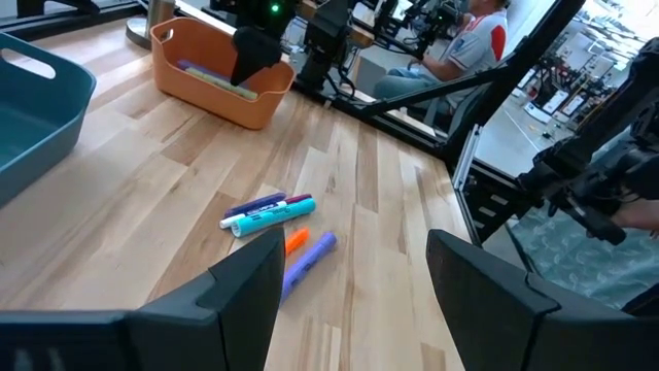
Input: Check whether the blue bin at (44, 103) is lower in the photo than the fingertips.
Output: No
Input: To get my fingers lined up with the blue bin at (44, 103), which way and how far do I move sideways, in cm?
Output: Left 31.1 centimetres
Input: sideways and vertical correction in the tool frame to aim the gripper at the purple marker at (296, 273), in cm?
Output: Left 4.7 centimetres, down 14.4 centimetres
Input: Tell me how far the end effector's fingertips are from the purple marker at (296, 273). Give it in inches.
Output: 9.8 inches
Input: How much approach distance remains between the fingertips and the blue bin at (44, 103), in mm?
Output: 257 millimetres
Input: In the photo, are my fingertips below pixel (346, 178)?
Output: Yes
